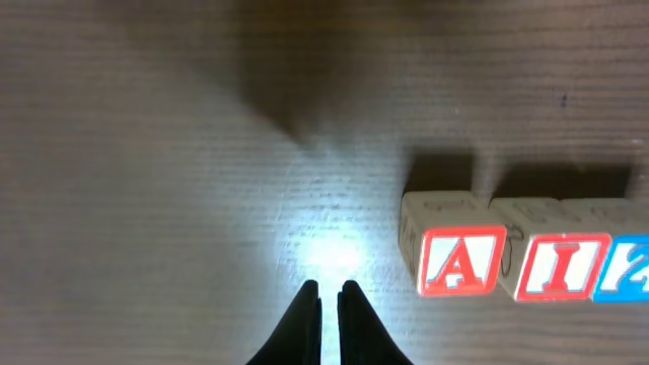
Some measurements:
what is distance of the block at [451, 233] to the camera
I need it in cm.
About 11.1 cm from the camera.
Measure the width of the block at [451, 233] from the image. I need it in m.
Just about 0.039 m.
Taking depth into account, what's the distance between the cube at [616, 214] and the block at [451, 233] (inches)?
I'd say 2.9 in.
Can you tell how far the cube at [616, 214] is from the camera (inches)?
It's 5.1 in away.
